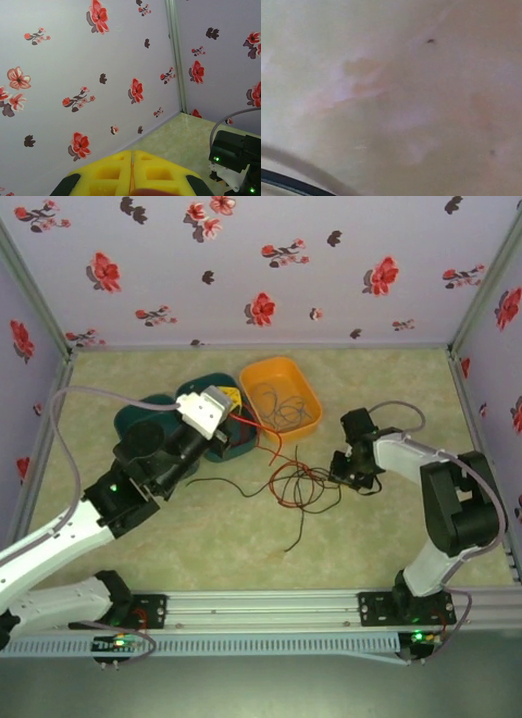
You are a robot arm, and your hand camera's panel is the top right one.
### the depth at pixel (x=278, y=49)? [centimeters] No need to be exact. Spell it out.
nine centimetres

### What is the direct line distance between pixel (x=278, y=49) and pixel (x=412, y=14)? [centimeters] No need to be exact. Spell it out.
three centimetres

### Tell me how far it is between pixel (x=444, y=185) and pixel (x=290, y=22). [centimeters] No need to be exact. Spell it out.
five centimetres

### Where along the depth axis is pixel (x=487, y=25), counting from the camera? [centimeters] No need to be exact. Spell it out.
seven centimetres

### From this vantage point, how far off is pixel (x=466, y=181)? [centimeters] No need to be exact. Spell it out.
eight centimetres

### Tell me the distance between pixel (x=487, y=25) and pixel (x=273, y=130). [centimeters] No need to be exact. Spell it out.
six centimetres

